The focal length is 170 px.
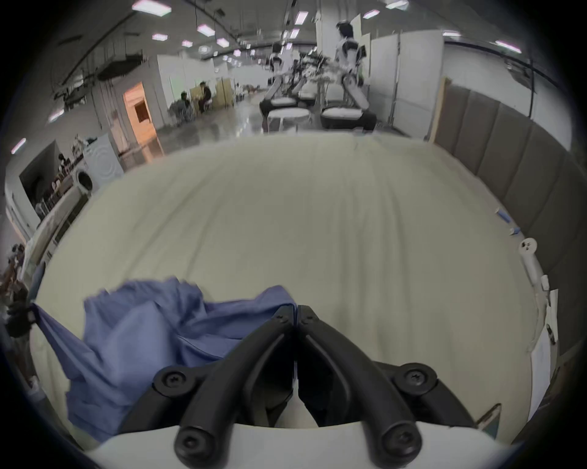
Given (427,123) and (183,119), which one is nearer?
(427,123)

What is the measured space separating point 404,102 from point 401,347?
10.335ft

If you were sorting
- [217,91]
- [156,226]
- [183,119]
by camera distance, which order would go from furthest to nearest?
[217,91], [183,119], [156,226]

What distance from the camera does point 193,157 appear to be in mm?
551

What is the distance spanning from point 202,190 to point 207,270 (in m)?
0.234

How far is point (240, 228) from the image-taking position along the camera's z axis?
0.278m

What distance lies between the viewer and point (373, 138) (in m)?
0.590

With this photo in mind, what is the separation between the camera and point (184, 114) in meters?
4.253

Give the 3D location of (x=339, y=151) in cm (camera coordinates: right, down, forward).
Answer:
(14.0, -25.1, 47.7)

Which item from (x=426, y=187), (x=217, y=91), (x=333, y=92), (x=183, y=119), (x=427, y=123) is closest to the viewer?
(x=426, y=187)

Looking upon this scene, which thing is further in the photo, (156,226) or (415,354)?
(156,226)

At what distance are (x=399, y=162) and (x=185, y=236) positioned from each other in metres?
0.583

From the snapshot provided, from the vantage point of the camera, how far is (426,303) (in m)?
0.174

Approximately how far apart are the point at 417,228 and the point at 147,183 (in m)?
0.782

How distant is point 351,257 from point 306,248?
2.53 inches

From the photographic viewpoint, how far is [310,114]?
1.039 metres

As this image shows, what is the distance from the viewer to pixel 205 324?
14.6cm

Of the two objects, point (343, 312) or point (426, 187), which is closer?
point (343, 312)

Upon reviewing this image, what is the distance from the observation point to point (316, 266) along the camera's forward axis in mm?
227

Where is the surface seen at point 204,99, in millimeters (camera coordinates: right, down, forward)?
(-3481, -5281, 4824)

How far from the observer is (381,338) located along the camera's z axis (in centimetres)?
15.7

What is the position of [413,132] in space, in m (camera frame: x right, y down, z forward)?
(1.764, -1.499, 1.859)

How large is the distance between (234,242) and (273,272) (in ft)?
0.273
